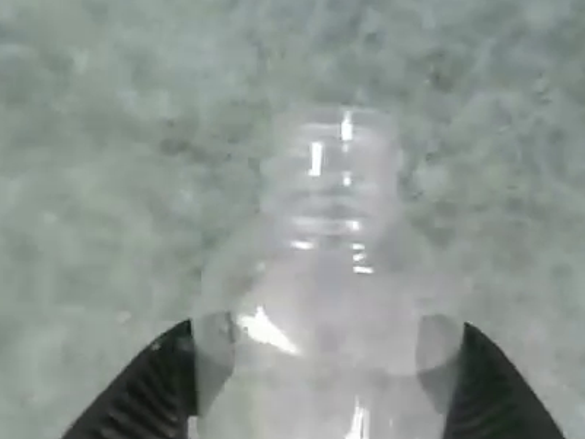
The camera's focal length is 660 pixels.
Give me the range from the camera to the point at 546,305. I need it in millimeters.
154 millimeters
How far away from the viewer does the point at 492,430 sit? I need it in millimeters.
96 millimeters
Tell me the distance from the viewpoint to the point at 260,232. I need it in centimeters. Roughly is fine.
14 centimeters
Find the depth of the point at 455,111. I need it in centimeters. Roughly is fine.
14 centimeters
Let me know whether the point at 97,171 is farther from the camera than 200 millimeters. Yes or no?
no
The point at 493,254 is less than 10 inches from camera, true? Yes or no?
yes
